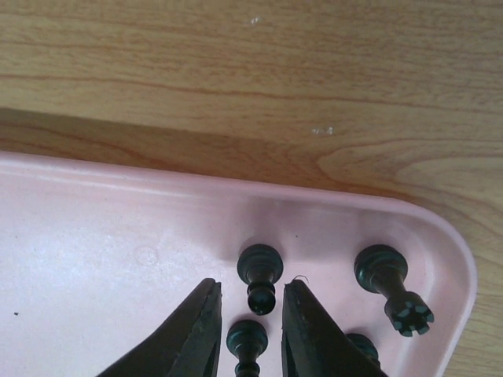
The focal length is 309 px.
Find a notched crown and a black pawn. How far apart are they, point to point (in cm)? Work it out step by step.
Notched crown: pixel (409, 313), depth ≈ 8.4 cm
Black pawn: pixel (259, 275), depth ≈ 9.7 cm
Difference across the image ≈ 4.2 cm
Depth difference = 9.7 - 8.4 = 1.3 cm
Distance = √(difference across the image² + depth difference²) = √(4.2² + 1.3²) = 4.4 cm
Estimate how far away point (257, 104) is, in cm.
9.3
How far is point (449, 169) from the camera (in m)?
0.10
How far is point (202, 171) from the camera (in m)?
0.10
